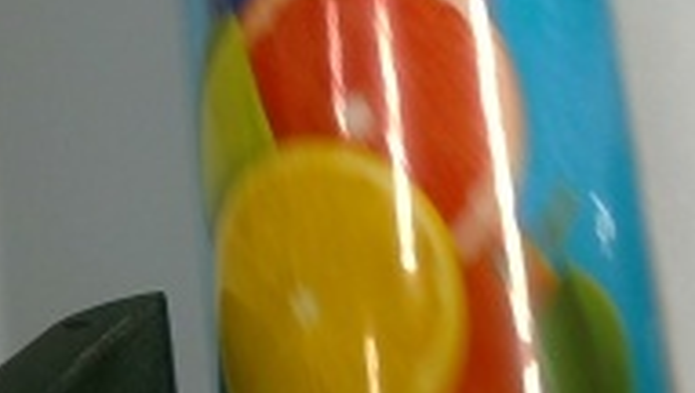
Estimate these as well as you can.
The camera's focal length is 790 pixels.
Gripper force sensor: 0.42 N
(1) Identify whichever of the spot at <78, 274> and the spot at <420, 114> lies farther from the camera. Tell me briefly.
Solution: the spot at <78, 274>
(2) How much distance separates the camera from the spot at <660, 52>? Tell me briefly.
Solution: Roughly 11.7 in.
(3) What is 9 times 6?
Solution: 54
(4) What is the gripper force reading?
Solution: 0.42 N
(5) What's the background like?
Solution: Plain and pale grey
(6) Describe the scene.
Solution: A shiny blue package printed with citrus fruit, including a yellow slice and a red-orange one, fills the middle of the view. Bright streaks of light reflect off its glossy surface. The background is plain pale grey, and a dark gripper finger shows at the lower left.
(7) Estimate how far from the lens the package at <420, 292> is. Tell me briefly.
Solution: Around 4.1 in.
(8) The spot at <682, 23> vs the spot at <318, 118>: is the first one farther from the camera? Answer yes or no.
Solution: yes
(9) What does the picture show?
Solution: A blurry close-up of a glossy blue package decorated with citrus slices and green leaves, with a dark gripper tip nearby.
